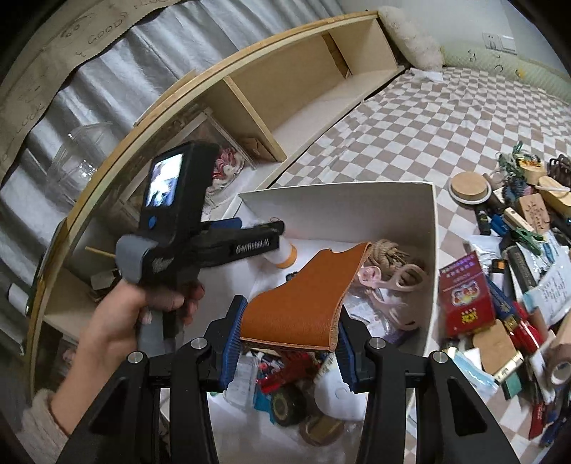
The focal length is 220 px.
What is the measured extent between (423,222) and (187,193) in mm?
239

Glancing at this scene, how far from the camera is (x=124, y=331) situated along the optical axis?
4.78 inches

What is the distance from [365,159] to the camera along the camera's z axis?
0.418 metres

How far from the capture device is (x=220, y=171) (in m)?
0.519

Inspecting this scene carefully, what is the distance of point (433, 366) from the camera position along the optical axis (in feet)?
0.189

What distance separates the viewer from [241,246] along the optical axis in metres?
0.175

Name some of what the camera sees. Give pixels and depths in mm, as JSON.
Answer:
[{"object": "black tape roll", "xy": [286, 403], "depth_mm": 187}, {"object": "round wooden lid", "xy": [469, 189], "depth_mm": 251}, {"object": "checkered mat", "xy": [421, 118], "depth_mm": 412}, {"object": "white mask", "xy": [337, 396], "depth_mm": 167}, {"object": "red packet", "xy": [466, 300], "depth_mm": 172}]

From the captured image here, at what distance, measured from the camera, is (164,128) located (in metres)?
0.396

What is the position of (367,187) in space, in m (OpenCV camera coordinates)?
(0.084, -0.062, 0.216)

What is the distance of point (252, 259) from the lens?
0.350 m

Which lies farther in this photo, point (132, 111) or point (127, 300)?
point (132, 111)

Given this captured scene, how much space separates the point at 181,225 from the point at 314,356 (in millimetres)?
189

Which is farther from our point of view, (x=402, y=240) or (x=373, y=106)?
(x=373, y=106)

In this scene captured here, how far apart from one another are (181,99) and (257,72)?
0.428 meters

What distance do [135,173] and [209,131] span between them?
0.663 feet

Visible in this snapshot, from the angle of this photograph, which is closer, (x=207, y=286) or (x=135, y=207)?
(x=207, y=286)

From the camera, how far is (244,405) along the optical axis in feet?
0.734

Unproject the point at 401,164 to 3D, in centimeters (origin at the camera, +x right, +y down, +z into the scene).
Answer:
(22.2, -15.8, 36.8)
